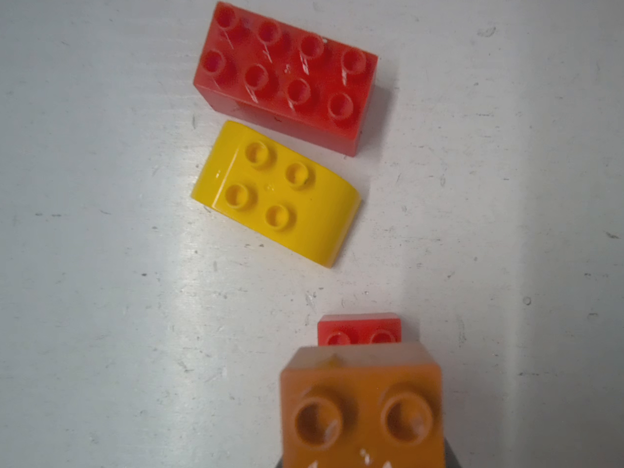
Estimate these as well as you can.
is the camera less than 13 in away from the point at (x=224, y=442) yes
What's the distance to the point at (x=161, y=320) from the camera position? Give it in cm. 14.4 cm
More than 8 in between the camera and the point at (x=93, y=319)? no
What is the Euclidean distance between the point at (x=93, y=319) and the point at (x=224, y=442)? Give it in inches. 2.9 in
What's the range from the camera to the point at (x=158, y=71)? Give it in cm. 15.5 cm
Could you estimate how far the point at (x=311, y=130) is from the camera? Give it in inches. 5.3 in
